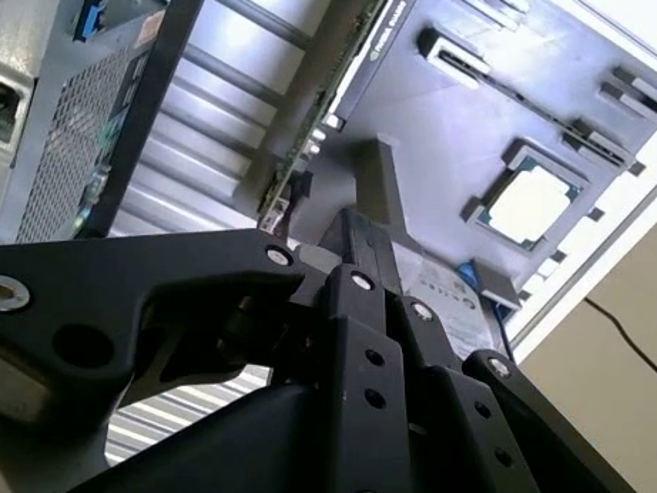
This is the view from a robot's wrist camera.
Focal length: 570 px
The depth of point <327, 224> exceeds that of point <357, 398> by 312 mm.
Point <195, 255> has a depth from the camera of 99 mm.
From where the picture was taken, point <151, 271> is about 88 mm away.
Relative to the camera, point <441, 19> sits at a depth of 323 mm.
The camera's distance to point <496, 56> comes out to 333 mm.
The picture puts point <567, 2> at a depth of 323 mm.
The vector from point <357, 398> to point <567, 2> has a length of 322 mm.
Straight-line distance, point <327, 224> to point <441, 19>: 148 mm.
